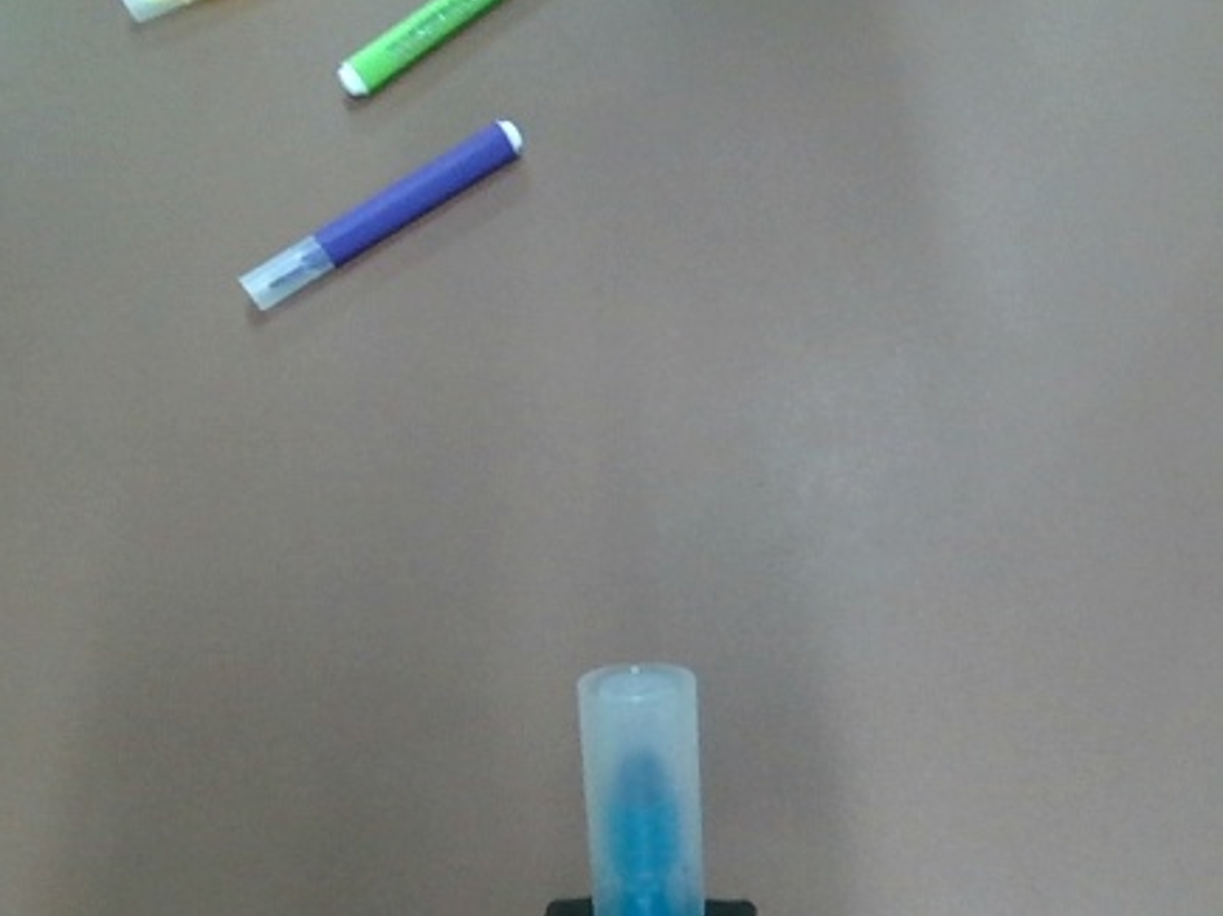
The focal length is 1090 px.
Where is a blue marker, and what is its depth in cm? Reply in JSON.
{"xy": [494, 145], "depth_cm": 45.8}
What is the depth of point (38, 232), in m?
0.478
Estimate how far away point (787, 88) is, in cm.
47.2
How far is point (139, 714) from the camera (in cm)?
37.3
